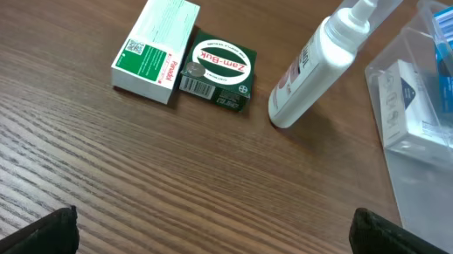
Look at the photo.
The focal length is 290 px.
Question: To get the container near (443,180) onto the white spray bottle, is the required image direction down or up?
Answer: up

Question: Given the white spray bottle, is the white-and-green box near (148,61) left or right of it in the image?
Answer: left

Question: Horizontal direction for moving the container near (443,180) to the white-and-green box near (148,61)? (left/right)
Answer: left

